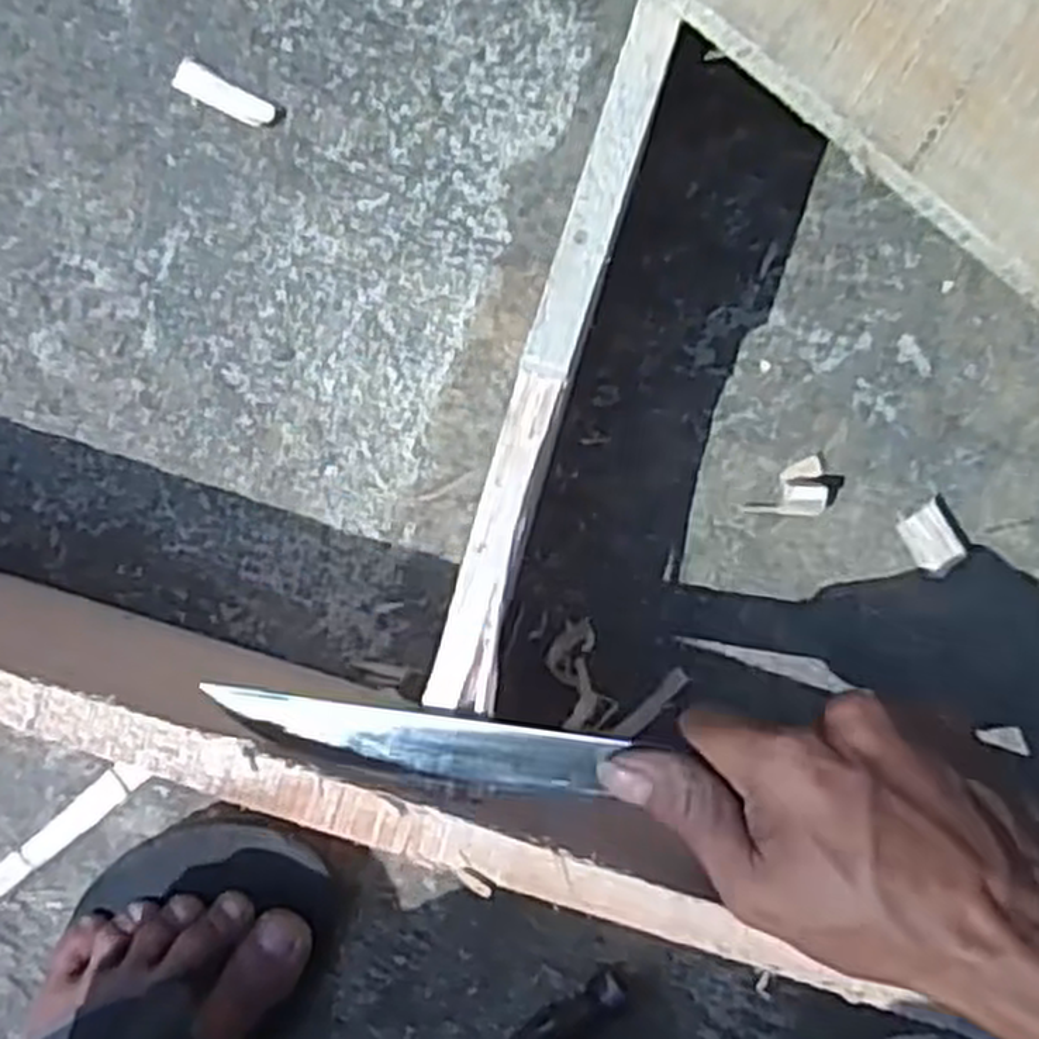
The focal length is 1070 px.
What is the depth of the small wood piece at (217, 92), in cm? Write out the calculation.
Edge pixels: (176, 70), (271, 123)
True size: about 5.2 cm
Size in pixels = sqrt((271 - 176)^2 + (123 - 70)^2) = 109 px
Distance from the camera = focal length * true size / size in pixels = 1070 * 5.2 / 109 = 51.0 cm
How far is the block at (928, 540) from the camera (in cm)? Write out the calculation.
Edge pixels: (915, 510), (950, 569)
True size: about 3.2 cm
Size in pixels = sqrt((950 - 915)^2 + (569 - 510)^2) = 69 px
Distance from the camera = focal length * true size / size in pixels = 1070 * 3.2 / 69 = 49.6 cm
